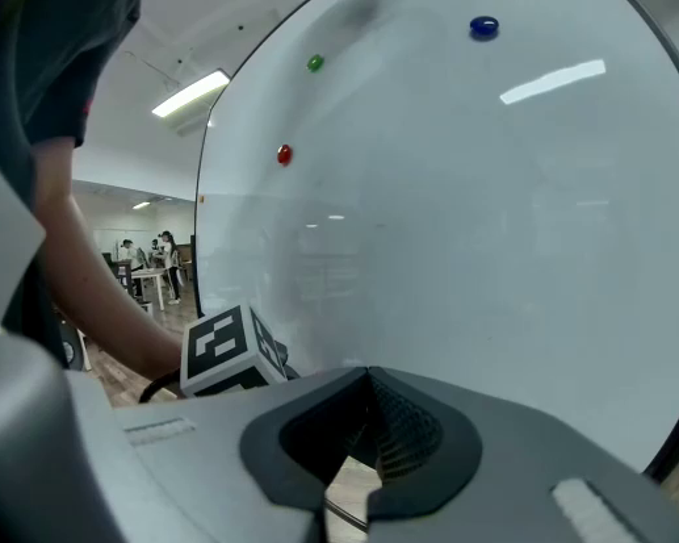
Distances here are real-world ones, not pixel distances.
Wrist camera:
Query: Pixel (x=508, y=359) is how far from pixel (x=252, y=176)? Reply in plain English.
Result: About 47.7 cm.
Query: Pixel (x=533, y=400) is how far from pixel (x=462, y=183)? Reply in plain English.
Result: About 20.2 cm.
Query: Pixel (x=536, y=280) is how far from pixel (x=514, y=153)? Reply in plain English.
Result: About 10.3 cm.
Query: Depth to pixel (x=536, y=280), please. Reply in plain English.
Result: Depth: 10.6 cm.
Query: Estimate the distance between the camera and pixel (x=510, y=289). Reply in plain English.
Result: That's 12.1 cm.
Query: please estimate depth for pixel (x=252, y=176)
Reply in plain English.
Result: Approximately 36.6 cm.
